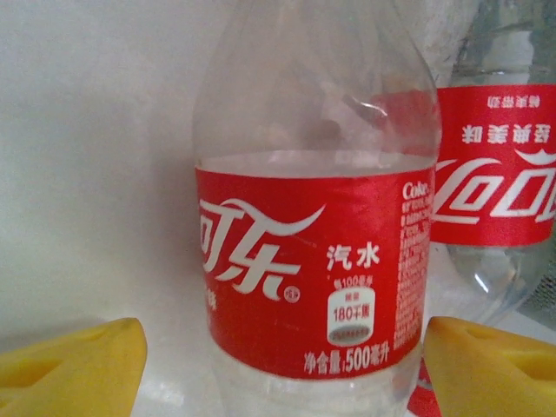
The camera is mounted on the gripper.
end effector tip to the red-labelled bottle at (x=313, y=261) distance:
34 mm
